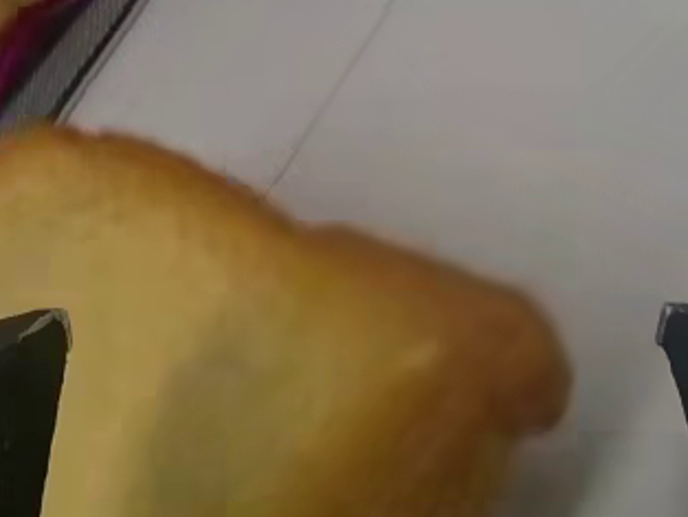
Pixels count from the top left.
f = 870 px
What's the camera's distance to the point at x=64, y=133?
17.5 cm
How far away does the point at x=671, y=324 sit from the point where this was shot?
9.8 cm
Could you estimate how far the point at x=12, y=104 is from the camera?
40.2 cm
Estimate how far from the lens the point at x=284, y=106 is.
27.1 cm
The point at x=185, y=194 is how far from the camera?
15.4 cm
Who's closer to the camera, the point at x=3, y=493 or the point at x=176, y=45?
The point at x=3, y=493
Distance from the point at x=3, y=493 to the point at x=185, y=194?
8.3 cm
